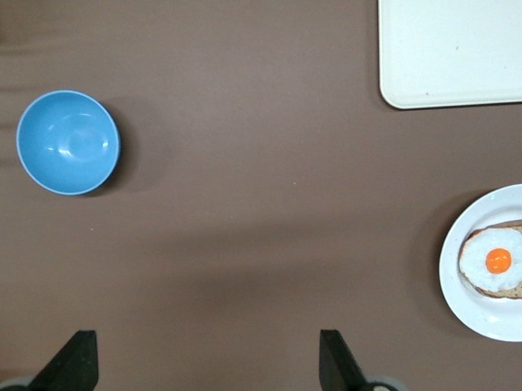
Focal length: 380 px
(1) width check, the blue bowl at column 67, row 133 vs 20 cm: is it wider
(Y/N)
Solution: N
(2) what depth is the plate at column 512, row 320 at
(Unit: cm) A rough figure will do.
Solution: 53
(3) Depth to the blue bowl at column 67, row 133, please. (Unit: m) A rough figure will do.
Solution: 0.52
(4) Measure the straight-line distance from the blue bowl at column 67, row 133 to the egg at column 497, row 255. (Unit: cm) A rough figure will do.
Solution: 62
